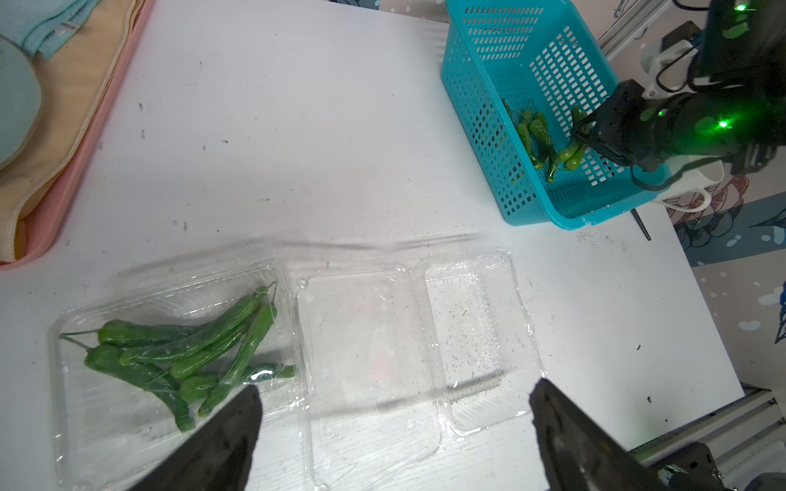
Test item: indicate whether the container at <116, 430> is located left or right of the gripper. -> Left.
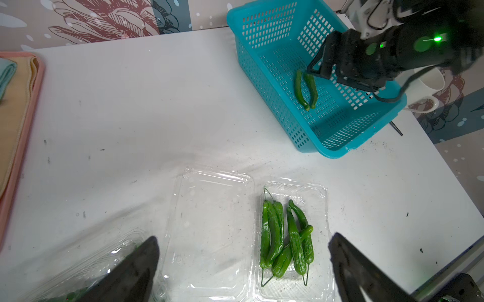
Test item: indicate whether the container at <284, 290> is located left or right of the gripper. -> Right.
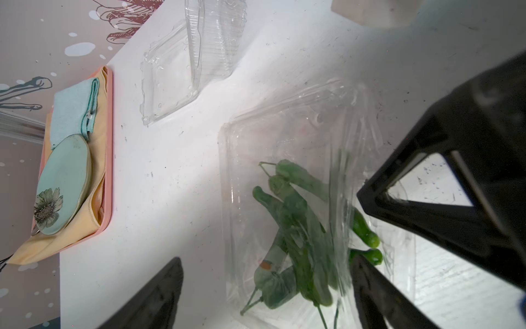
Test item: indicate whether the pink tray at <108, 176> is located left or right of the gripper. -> Left.
